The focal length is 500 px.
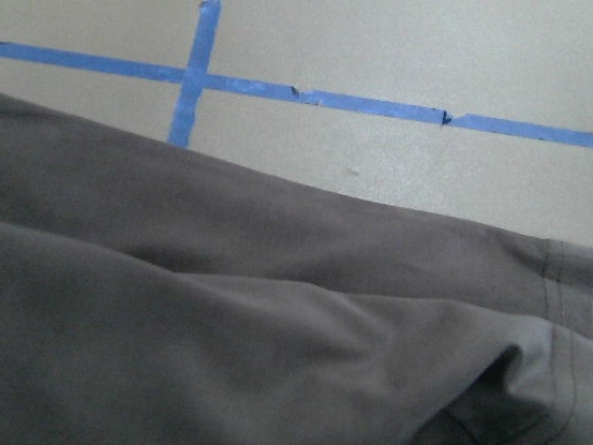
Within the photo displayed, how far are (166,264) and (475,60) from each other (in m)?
0.20

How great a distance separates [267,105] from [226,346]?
118 mm

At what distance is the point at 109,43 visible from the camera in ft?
0.80

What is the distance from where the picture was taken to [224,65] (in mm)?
247

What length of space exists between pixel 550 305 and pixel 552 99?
12.6 centimetres

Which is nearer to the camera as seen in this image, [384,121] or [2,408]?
[2,408]

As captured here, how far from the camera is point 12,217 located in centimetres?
19.0

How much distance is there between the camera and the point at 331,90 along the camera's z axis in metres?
0.25

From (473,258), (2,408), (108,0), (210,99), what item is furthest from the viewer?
(108,0)

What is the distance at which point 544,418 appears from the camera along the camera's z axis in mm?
156

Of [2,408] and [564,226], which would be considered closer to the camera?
[2,408]

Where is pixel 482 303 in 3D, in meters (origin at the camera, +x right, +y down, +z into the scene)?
(0.075, 0.033, 0.198)

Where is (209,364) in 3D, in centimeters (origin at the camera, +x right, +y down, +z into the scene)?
(-3.0, 4.8, 17.0)

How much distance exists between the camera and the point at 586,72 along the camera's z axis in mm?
284

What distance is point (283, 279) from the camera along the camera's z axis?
0.632 ft

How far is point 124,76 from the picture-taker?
0.769ft

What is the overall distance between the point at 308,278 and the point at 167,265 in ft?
0.18

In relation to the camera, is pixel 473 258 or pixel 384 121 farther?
pixel 384 121

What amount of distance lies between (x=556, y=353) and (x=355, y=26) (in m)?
0.20

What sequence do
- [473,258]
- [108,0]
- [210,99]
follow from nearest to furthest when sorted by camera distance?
[473,258] < [210,99] < [108,0]

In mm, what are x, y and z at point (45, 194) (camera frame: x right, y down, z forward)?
(-99, -11, 197)

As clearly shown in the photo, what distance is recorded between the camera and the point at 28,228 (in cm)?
18.6

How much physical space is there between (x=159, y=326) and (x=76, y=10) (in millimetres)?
175
